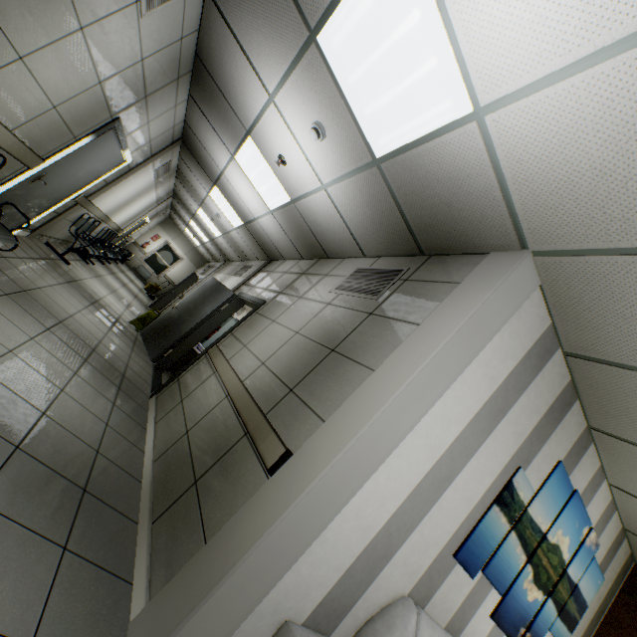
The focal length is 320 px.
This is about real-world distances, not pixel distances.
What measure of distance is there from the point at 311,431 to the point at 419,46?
243 cm

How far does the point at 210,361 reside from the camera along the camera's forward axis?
14.3 feet

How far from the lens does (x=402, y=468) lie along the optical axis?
2.05 m

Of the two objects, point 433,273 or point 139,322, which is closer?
point 433,273

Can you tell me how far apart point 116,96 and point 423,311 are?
13.2 ft

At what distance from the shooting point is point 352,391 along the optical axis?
7.15 feet

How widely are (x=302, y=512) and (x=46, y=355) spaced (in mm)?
2957

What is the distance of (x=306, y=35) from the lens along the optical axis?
7.89 feet

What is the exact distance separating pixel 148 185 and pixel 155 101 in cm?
442

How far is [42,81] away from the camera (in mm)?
2615

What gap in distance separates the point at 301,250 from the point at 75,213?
180 inches

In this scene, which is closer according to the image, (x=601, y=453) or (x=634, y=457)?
(x=634, y=457)

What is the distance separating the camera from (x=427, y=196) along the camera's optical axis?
2592 millimetres

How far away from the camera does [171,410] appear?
149 inches

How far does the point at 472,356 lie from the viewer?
214 centimetres

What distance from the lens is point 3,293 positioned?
3311 millimetres

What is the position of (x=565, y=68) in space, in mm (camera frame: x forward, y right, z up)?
(1465, 1138, 1151)

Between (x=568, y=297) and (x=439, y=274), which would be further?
(x=439, y=274)

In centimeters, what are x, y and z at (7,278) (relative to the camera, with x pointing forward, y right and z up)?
(366, -357, 46)

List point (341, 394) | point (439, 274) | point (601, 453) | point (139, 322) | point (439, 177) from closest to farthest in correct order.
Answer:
point (341, 394)
point (439, 177)
point (439, 274)
point (601, 453)
point (139, 322)

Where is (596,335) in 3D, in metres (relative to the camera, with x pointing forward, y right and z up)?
(2.29, 2.00, -0.13)

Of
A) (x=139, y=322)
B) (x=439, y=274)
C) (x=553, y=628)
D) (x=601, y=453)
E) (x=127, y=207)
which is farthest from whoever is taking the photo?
(x=127, y=207)

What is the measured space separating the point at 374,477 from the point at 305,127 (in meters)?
3.16
